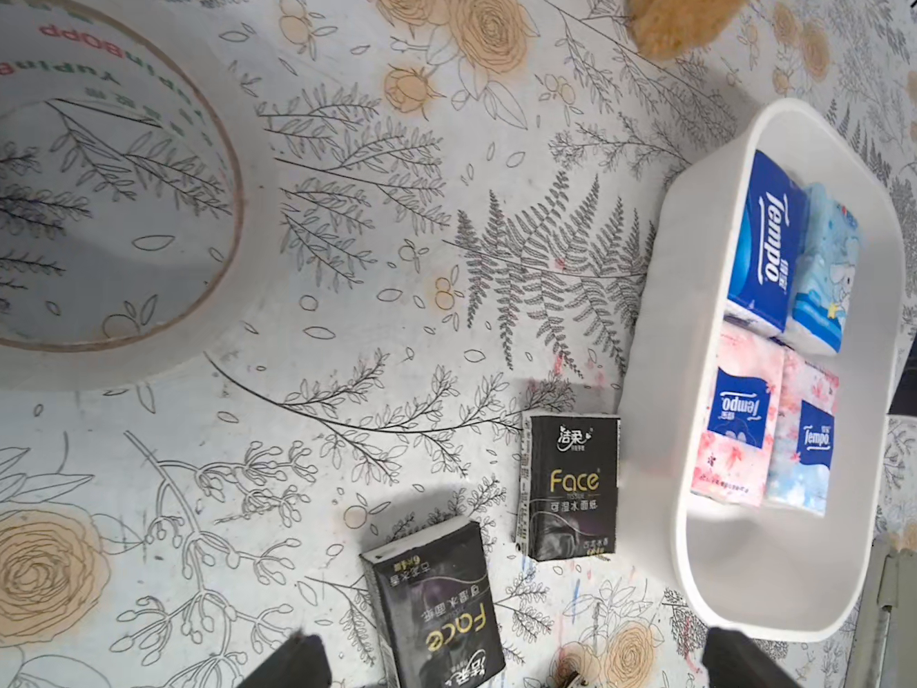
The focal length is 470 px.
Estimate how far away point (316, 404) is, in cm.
18.2
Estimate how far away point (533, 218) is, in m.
0.23
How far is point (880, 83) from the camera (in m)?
0.41
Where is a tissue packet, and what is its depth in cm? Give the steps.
Pixel: (735, 447)
Edge pixels: (725, 501), (756, 335)
Span in the image = √((756 − 725)² + (501 − 335)²) = 169 px
Actual span ≈ 7.3 cm
Depth = focal length × actual span / span in the image = 470 × 7.3 / 169 = 20.3 cm
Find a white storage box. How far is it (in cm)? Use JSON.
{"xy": [768, 568], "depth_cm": 29.5}
